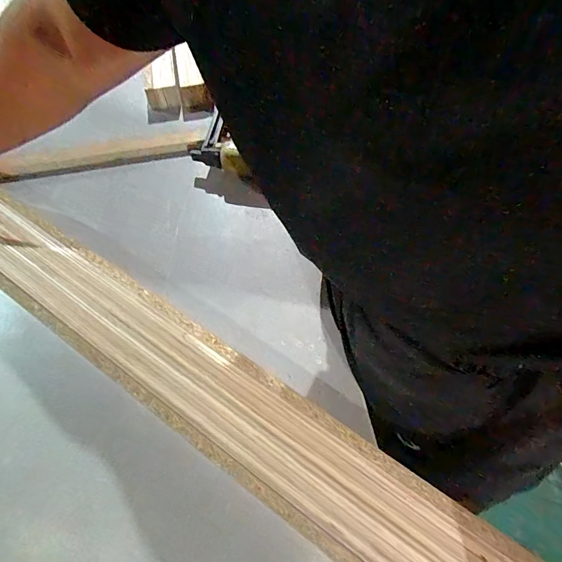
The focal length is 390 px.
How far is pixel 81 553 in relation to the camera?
15.04 inches

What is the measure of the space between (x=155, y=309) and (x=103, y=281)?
0.083 m

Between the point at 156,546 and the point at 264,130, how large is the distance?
1.433 ft

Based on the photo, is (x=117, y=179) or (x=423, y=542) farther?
(x=117, y=179)

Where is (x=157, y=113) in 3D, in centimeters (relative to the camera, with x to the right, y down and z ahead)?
(-22.4, -29.7, 72.4)

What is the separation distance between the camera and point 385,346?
387 millimetres

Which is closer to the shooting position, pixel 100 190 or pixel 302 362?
pixel 302 362

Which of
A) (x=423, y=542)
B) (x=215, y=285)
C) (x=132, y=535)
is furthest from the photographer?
(x=215, y=285)

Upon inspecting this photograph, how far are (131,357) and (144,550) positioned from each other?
0.683 ft

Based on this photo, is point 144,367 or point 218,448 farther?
point 144,367

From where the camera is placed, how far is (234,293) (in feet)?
1.859

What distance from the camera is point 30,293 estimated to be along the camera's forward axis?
1.632 feet

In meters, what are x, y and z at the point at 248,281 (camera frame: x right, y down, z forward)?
(-0.048, 0.004, 0.574)

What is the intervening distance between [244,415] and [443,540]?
230mm

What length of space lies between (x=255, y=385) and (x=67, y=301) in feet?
0.892

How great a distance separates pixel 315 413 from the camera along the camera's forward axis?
41.9 cm

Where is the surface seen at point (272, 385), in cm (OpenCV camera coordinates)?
(-1.0, 12.1, 43.3)

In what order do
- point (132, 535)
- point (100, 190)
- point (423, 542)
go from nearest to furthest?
point (423, 542) < point (132, 535) < point (100, 190)

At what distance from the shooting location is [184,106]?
0.735m

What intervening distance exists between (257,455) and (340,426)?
95 mm

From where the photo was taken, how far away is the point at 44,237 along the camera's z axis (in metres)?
0.548

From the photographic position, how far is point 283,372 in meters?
0.486

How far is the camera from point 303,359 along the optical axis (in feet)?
1.614
